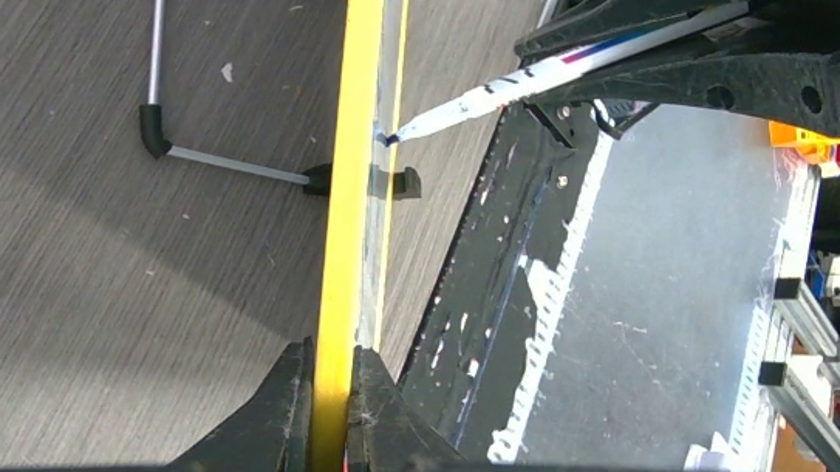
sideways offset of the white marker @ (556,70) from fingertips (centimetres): right 7.8
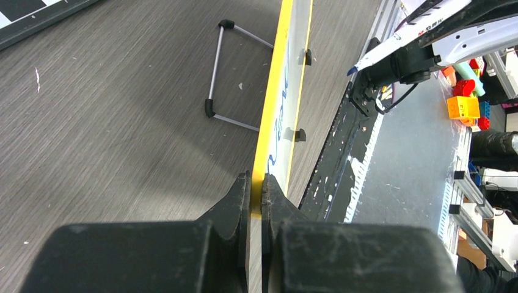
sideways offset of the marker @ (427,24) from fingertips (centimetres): right 10.2
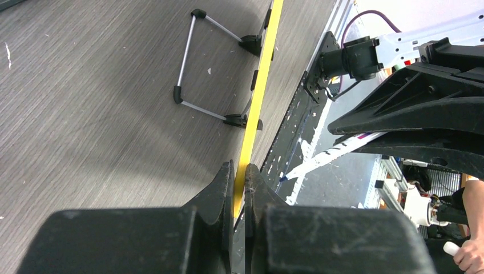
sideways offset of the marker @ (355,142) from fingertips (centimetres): right 9.3
